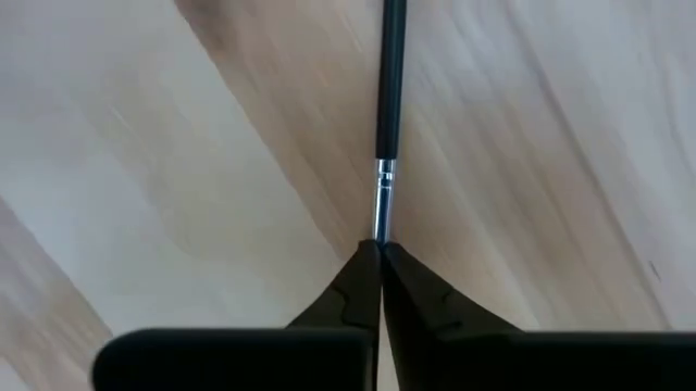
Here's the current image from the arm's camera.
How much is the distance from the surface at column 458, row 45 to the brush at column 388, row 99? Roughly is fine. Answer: 22 mm
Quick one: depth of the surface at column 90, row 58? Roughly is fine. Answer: 100 mm
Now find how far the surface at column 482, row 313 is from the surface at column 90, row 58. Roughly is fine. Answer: 120 mm
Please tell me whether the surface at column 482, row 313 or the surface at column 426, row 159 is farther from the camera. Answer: the surface at column 426, row 159
